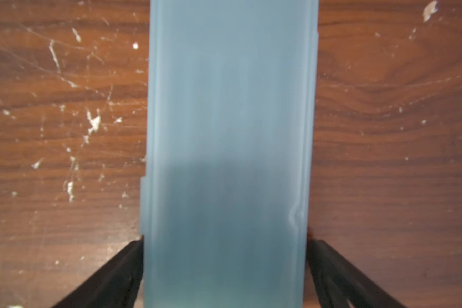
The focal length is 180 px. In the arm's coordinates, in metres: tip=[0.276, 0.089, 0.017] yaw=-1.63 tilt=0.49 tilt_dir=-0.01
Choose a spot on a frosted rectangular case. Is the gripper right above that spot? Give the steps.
Frosted rectangular case: pixel (251, 33)
Going straight down, the gripper lands at: (220, 251)
Offset right in the picture ~ 0.016 m
Offset up in the picture ~ 0.108 m
Picture right, in the arm's axes = (cos(yaw), sin(yaw)) = (cos(-1.63), sin(-1.63)) = (-0.059, -0.998)
Picture up, in the arm's axes = (-sin(yaw), cos(yaw)) = (0.998, -0.059)
Move = offset right * picture right + offset up * picture up = 0.016 * (-0.059, -0.998) + 0.108 * (0.998, -0.059) = (0.107, -0.022) m
Target = tip + move = (0.276, 0.089) + (0.107, -0.022) = (0.383, 0.067) m
Distance to move = sqrt(0.107**2 + (-0.022)**2) = 0.109 m
Lined up (within 0.02 m)? 0.109 >= 0.02, so no
